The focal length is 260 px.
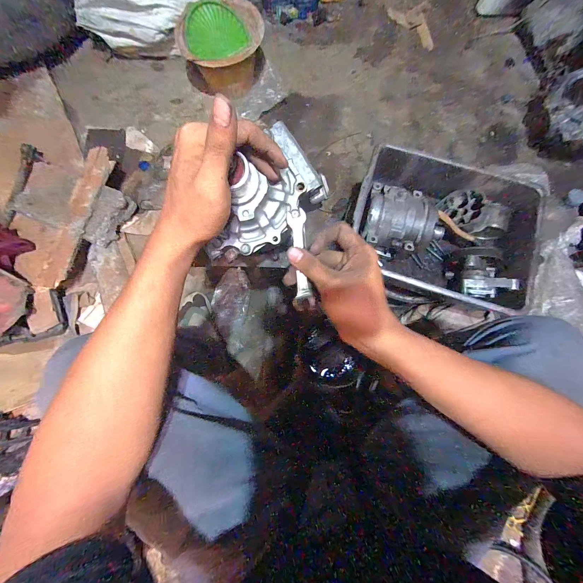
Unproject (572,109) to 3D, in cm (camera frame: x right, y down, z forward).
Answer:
(82.5, -53.5, 77.4)

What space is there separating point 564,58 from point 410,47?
463 millimetres

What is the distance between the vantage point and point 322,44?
1013 millimetres

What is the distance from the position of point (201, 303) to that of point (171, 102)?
2.336 feet

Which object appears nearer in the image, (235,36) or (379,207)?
(379,207)

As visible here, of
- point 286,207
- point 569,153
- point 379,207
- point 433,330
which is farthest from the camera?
point 569,153

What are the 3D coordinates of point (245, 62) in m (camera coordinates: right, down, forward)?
(-0.145, -0.727, 0.835)

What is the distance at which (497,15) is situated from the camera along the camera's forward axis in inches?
37.15

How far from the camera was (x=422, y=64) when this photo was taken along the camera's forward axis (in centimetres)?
92.4

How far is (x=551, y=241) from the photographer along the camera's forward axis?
0.793 meters

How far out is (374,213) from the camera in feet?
1.834

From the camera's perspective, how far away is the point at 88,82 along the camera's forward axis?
935 mm

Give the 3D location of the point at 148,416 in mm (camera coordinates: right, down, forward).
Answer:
(-127, 111, 235)

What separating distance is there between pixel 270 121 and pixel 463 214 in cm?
66.4

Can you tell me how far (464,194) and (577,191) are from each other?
1.602 feet

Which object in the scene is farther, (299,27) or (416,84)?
(299,27)

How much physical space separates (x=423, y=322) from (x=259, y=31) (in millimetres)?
1018

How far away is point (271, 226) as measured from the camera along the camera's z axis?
0.945 feet

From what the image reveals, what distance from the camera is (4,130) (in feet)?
2.970

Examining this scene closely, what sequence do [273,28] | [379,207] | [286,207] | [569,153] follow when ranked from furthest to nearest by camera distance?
1. [273,28]
2. [569,153]
3. [379,207]
4. [286,207]

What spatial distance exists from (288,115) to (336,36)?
443mm

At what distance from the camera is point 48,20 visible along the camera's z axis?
0.844 m

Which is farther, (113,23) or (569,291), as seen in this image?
(113,23)
